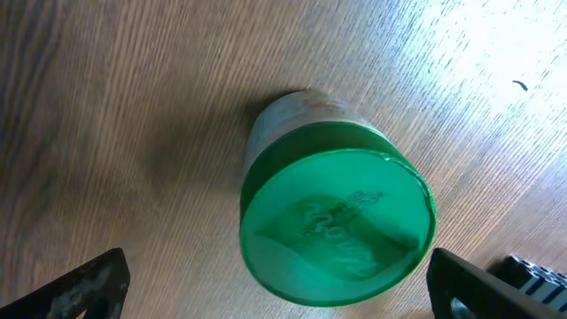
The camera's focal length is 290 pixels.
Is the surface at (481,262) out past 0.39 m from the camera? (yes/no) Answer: No
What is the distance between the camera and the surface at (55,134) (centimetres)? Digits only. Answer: 15.8
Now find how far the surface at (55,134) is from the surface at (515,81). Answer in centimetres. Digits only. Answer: 26.0
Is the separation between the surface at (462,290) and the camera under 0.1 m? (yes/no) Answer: Yes
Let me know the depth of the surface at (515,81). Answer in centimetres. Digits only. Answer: 16.2
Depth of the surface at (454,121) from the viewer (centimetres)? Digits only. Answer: 17.0
